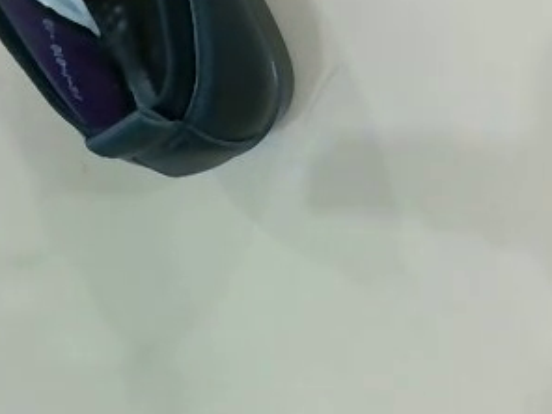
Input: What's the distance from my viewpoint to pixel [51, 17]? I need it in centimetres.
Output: 23.2 cm
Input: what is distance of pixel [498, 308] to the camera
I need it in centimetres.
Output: 27.6 cm
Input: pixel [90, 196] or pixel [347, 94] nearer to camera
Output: pixel [347, 94]
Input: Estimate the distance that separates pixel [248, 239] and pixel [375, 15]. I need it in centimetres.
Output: 11.3 cm
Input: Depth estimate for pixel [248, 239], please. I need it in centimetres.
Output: 30.5 cm
